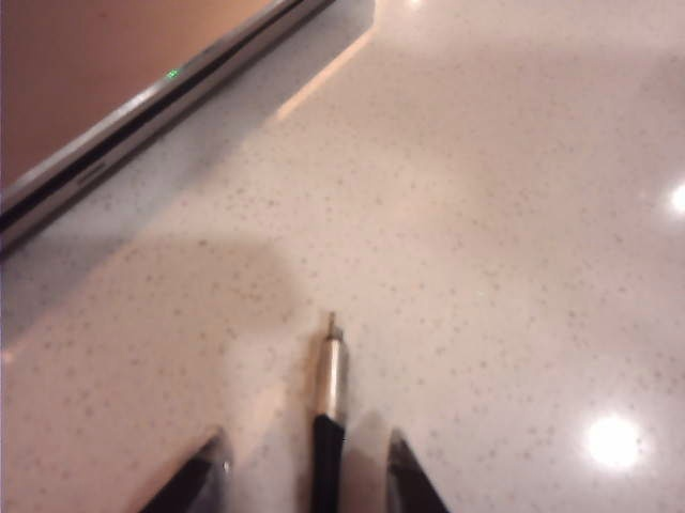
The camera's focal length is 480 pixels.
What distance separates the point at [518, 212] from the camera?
6.1 in.
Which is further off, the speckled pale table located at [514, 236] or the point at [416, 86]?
The point at [416, 86].
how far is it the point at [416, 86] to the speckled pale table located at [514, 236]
2.8 in.
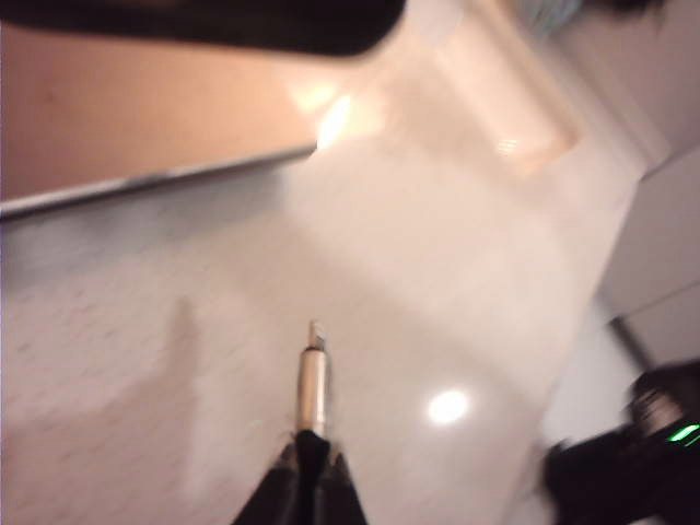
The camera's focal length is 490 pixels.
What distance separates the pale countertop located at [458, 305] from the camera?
12.2 in.
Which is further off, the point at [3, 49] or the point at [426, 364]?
The point at [426, 364].
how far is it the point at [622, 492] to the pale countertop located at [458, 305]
6.7 in.
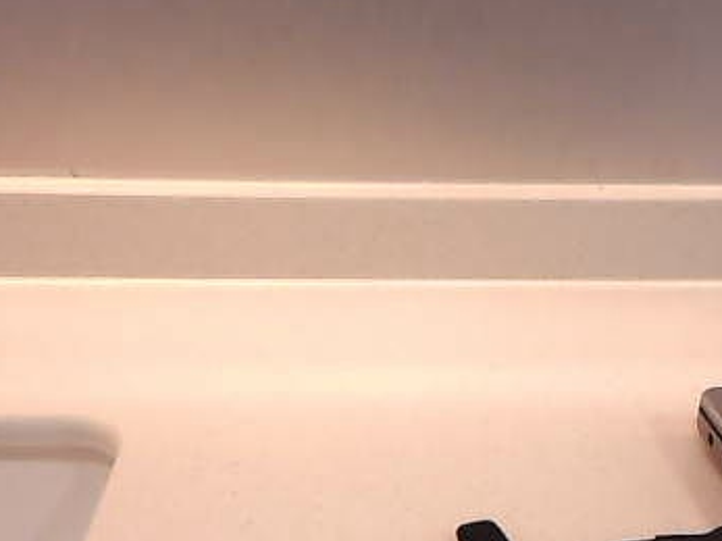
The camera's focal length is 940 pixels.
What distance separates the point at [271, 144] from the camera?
20.4 in.
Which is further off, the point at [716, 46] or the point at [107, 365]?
The point at [716, 46].
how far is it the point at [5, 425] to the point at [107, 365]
2.4 in.
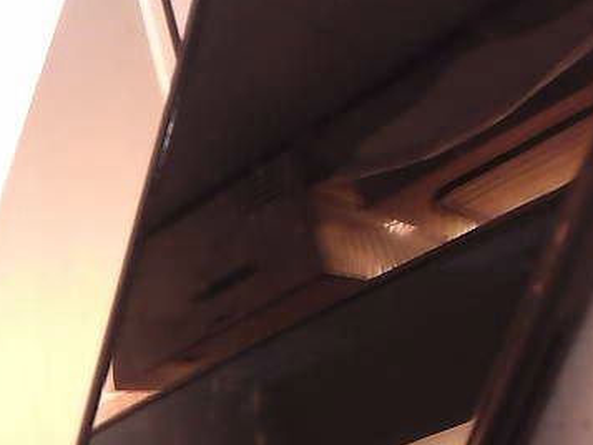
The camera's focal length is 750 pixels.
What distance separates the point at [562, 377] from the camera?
3.1 in.
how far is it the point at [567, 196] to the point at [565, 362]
0.7 in.
